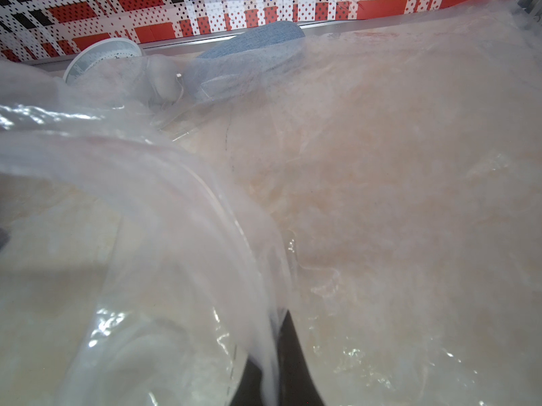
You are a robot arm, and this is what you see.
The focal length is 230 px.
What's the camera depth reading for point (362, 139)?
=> 0.26 m
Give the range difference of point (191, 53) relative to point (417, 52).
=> 0.08 m
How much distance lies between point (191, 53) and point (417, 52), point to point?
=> 0.35 m
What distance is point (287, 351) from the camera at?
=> 0.07 m
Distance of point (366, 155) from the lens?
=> 0.25 m
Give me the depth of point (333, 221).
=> 0.23 m
